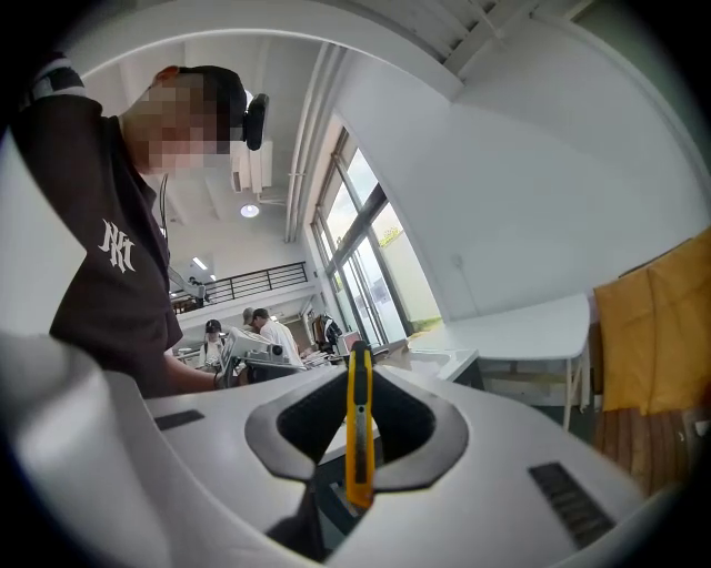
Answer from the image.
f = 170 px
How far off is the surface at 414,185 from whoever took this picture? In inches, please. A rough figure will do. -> 60in
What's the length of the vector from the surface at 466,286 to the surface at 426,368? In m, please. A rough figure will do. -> 0.98m
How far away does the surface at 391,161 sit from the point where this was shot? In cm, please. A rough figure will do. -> 167cm
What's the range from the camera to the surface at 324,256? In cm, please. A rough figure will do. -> 503cm
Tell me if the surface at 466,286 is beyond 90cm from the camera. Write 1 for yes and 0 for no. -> 1
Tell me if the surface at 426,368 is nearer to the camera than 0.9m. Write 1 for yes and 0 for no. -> 1
